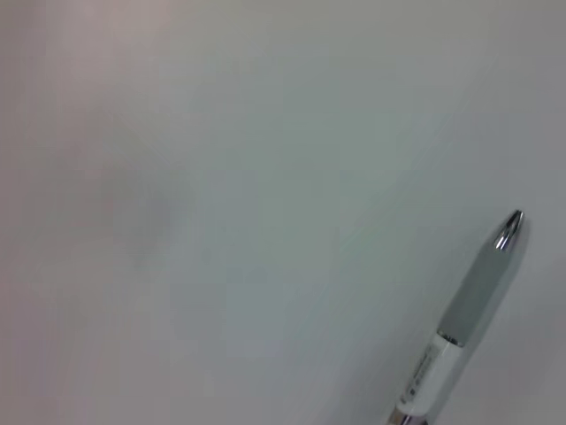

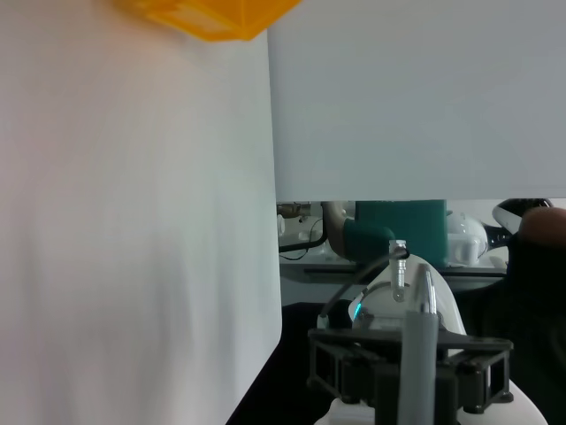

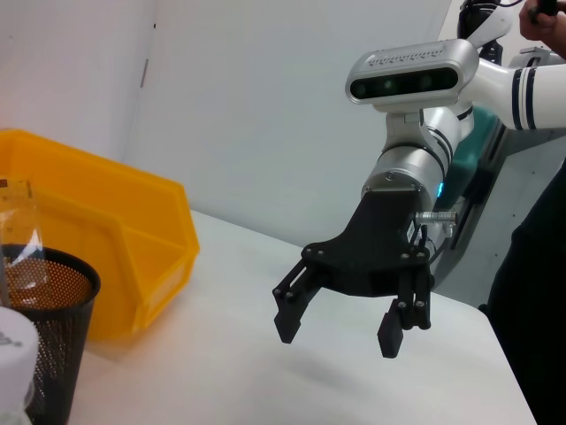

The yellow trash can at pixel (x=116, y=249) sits 16 in from the camera.
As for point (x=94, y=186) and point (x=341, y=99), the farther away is point (x=341, y=99).
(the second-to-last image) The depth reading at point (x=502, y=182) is 28 in.
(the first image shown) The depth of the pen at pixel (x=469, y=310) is 8 in.
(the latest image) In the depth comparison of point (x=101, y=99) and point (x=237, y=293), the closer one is point (x=237, y=293).
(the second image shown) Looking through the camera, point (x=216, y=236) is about 22 in away.
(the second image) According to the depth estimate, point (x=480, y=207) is 84 in from the camera.
